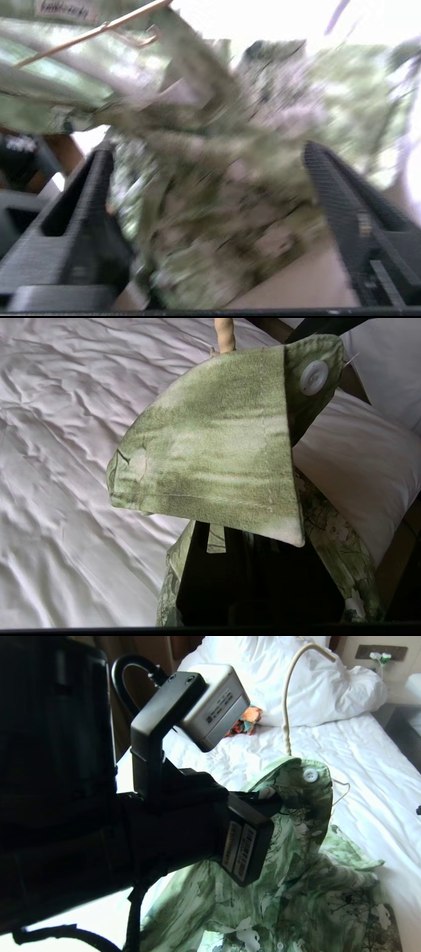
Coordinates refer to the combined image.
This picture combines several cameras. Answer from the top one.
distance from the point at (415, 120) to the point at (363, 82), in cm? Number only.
6
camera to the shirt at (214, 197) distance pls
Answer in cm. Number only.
39
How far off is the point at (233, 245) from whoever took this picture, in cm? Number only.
37
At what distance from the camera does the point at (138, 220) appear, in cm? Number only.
47
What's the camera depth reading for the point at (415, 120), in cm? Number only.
28
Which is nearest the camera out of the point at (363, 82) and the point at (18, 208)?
point at (363, 82)
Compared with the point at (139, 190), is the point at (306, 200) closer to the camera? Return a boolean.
True
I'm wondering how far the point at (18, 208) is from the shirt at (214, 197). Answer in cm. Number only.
30
